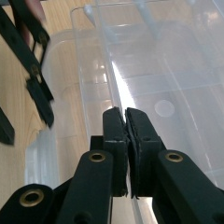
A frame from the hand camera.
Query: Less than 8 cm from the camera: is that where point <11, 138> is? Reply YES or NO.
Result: NO
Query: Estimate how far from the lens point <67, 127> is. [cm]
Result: 30.2 cm
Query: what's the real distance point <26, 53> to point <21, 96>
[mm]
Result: 198 mm
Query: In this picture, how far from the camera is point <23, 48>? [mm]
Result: 139 mm
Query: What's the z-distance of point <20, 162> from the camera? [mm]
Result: 270 mm
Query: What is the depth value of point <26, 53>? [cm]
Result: 14.2 cm
